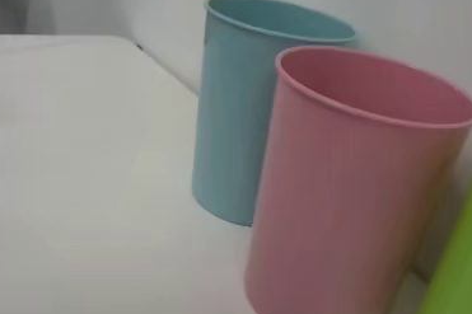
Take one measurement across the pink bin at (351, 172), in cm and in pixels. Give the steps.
Real size ≈ 14.4 cm
Opposite edges: (259, 186), (432, 211)
Size in pixels = sqrt((432 - 259)^2 + (211 - 186)^2) = 175 px
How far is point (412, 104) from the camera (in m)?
0.460
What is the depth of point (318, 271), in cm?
41.1
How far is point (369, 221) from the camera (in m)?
0.380
